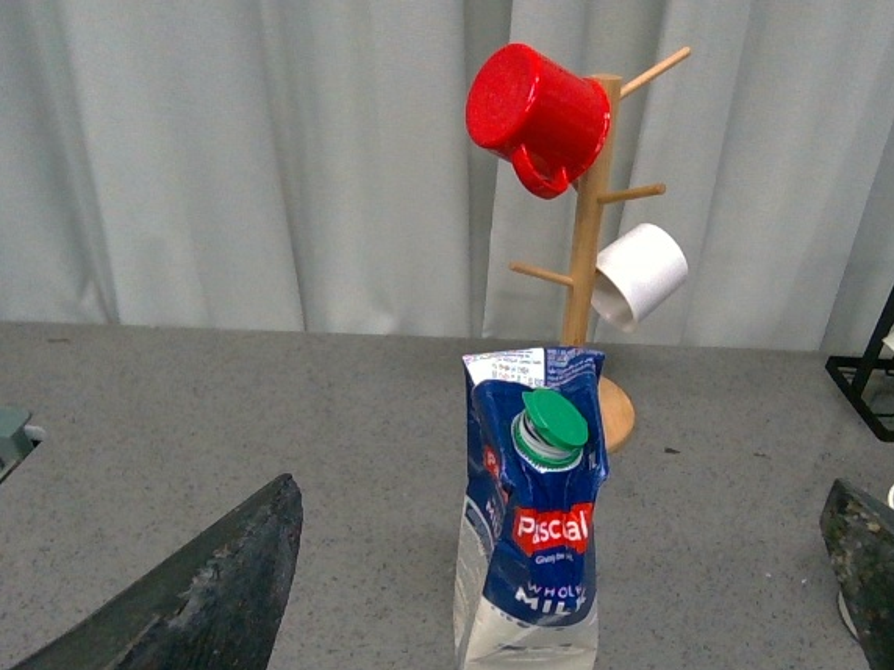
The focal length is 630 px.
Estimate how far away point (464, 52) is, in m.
0.548
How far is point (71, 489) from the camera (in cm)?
47.4
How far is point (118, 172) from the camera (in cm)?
59.0
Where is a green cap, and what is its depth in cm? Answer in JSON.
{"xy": [560, 425], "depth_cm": 25.3}
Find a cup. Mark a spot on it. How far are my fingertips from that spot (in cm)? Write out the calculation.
Where the fingertips would meet: at (563, 498), depth ≈ 10.2 cm
Cup: at (539, 116), depth ≈ 38.1 cm
Ahead = object depth − fingertip depth = 38.1 − 10.2 = 27.9 cm
Right of the fingertips ≈ 1.4 cm
Down from the fingertips ≈ -18.3 cm
Total distance = √(ahead² + right² + down²) = √(27.9² + 1.4² + (-18.3)²) = 33.4 cm
